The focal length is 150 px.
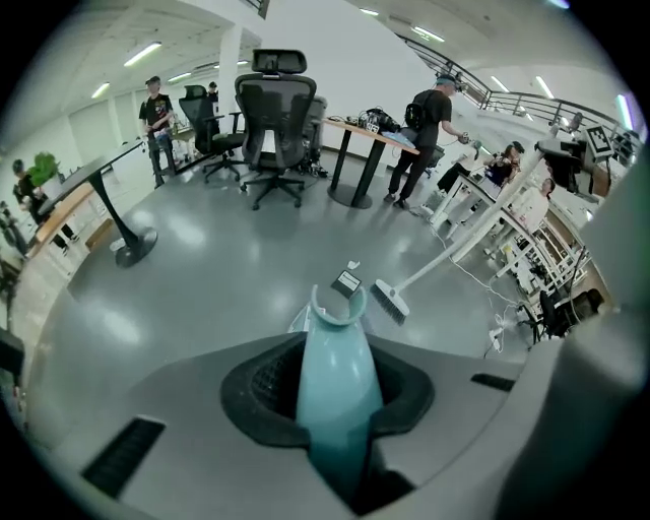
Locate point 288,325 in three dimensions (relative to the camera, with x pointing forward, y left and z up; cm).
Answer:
(78.9, 20.6, -36.4)

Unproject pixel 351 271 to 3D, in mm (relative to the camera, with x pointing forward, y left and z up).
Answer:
(1110, -185, -92)

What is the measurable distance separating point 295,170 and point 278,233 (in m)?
1.396

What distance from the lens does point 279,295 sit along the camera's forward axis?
34.93 inches

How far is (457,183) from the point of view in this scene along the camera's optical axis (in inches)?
57.92

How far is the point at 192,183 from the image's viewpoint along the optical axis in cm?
145.6

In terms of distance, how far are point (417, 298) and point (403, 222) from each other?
1.025m

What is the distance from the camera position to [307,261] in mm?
1086

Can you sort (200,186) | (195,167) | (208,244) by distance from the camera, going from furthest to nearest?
(195,167), (200,186), (208,244)

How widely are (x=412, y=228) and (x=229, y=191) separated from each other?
2.188m

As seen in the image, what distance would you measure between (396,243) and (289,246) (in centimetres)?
102.1

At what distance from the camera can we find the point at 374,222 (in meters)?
1.583

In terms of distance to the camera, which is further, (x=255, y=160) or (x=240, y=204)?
(x=240, y=204)

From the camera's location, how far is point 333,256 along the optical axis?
1167 mm

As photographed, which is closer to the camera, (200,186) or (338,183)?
(200,186)

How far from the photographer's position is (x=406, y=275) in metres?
1.200

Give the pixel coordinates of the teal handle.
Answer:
[336,378]

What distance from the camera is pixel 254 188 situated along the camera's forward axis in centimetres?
157.0
